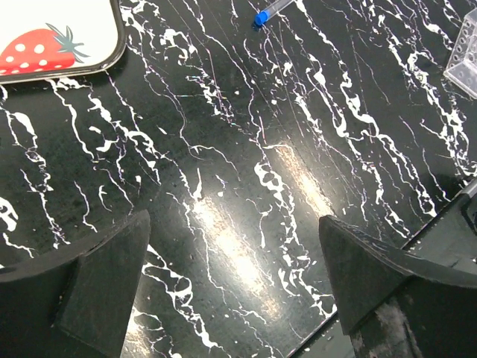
Measure how far the blue-capped test tube at [265, 13] is from the gripper's fingertips. -> 324 millimeters
